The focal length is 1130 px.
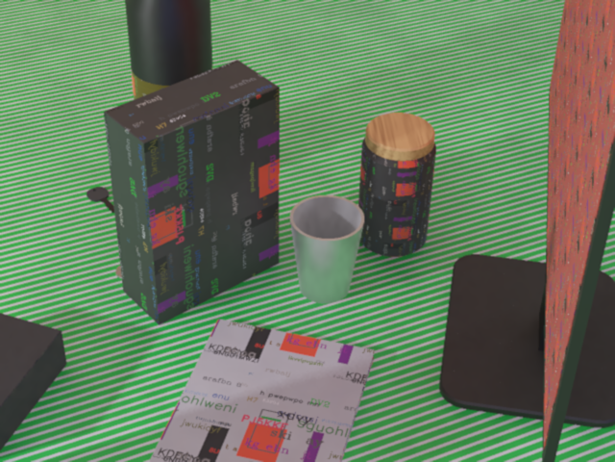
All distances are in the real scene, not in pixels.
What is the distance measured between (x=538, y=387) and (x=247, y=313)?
0.30 m

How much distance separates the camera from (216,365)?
1065mm

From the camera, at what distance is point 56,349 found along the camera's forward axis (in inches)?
41.21

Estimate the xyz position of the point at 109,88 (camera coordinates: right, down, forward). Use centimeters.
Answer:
(-25.9, -18.6, 147.1)

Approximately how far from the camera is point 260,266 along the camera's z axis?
118.0 cm

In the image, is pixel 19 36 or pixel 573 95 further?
pixel 19 36

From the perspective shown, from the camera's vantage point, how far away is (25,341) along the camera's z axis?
3.396 feet

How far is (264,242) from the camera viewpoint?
3.818 ft

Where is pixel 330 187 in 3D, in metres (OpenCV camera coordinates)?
(0.026, -0.051, 1.309)

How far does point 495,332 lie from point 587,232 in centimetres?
39.1

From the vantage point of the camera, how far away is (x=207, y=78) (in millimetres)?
1072

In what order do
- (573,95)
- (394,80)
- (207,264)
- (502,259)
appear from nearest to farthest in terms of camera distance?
1. (573,95)
2. (207,264)
3. (502,259)
4. (394,80)

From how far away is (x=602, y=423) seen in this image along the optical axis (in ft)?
3.35

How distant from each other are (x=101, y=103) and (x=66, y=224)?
0.25 m

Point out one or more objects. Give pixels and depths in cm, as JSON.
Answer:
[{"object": "box", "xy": [195, 188], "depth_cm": 105.6}, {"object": "monitor", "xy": [578, 230], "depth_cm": 78.6}]

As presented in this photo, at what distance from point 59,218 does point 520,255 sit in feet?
1.67

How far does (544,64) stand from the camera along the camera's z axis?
1.54 m

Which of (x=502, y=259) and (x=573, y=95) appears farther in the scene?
(x=502, y=259)
